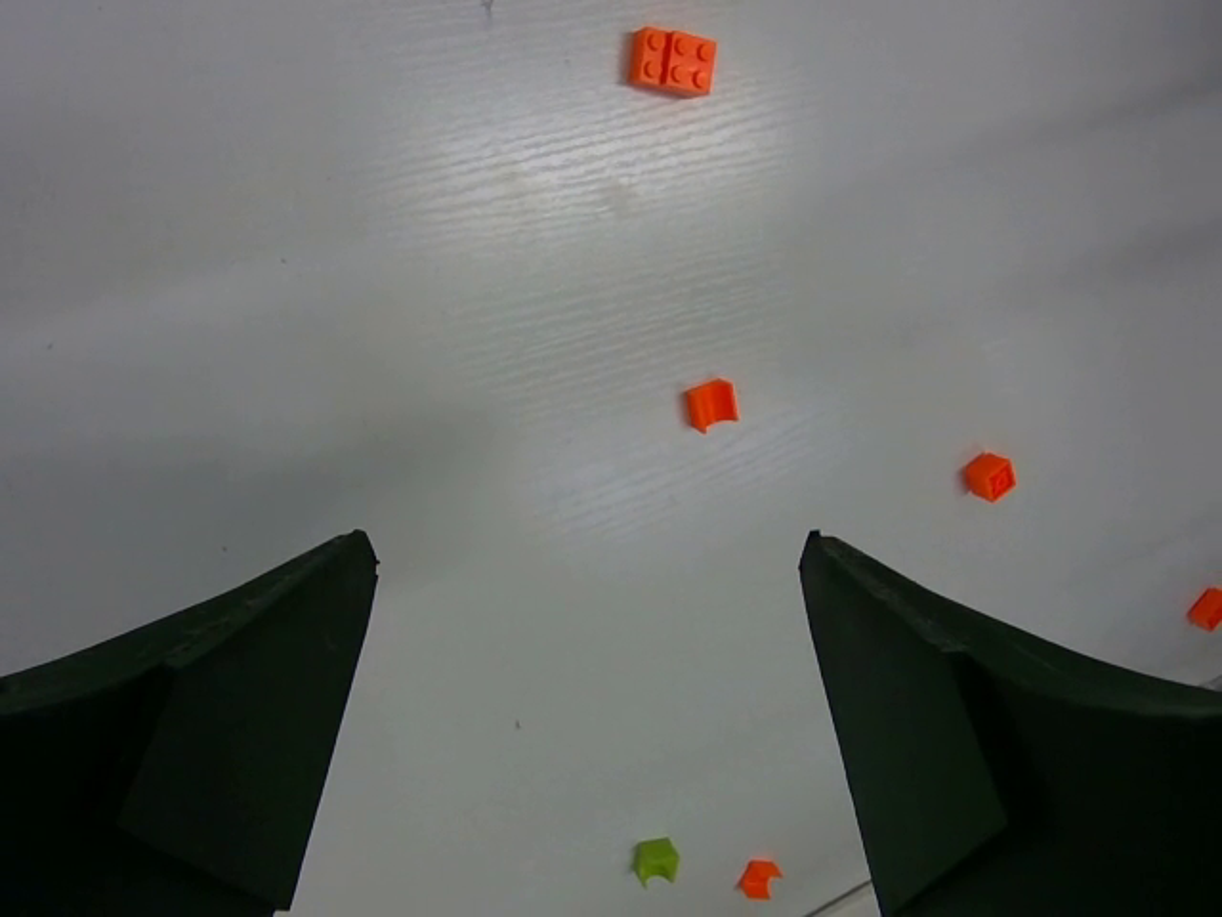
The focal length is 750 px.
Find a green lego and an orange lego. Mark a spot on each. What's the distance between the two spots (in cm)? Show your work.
Green lego: at (655, 858), depth ≈ 34.6 cm
Orange lego: at (711, 402), depth ≈ 28.6 cm
Gap across the image ≈ 20.8 cm
Depth gap = 34.6 - 28.6 = 6.0 cm
Total distance = √(gap across the image² + depth gap²) = √(20.8² + 6.0²) = 21.6 cm
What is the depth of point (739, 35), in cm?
25.2
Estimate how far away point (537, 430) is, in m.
0.267
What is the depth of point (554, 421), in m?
0.268
